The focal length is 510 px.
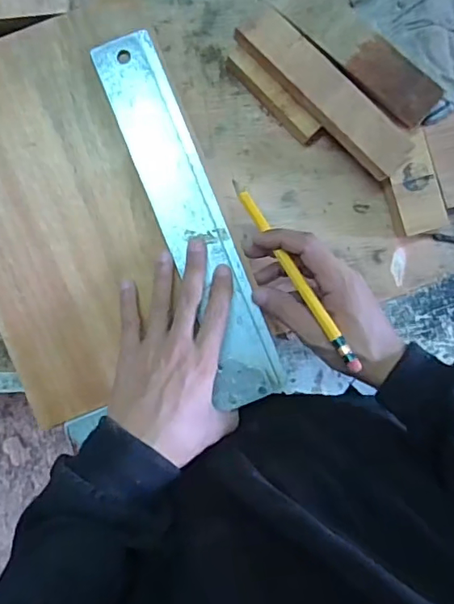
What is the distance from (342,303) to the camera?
37.5 centimetres

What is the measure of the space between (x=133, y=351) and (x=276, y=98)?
0.804 ft

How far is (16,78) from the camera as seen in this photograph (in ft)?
1.283

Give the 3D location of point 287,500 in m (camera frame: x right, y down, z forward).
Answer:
(0.035, 0.114, 0.307)

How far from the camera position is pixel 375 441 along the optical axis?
38.0 cm

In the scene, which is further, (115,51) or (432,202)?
(432,202)

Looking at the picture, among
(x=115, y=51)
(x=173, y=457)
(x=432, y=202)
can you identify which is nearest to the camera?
(x=173, y=457)

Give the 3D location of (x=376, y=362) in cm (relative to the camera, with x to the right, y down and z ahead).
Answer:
(10.9, 4.4, 38.0)

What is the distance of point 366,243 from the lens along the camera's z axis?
464 millimetres

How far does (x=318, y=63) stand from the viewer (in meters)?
0.409

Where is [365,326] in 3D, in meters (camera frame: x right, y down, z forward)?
(0.101, 0.017, 0.376)

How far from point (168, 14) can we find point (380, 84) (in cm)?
19.9

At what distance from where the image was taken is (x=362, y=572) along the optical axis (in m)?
0.230

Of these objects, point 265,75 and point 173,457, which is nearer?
point 173,457

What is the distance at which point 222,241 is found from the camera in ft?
1.330

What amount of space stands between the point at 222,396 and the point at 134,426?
92 millimetres

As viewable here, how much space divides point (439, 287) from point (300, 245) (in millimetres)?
173

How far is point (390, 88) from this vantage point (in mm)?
412

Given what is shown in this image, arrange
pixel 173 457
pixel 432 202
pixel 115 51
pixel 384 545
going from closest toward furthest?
pixel 384 545 → pixel 173 457 → pixel 115 51 → pixel 432 202

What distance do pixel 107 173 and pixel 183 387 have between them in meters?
0.180

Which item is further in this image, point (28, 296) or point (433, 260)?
point (433, 260)

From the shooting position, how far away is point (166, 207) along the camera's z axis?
0.401 meters

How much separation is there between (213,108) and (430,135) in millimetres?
193
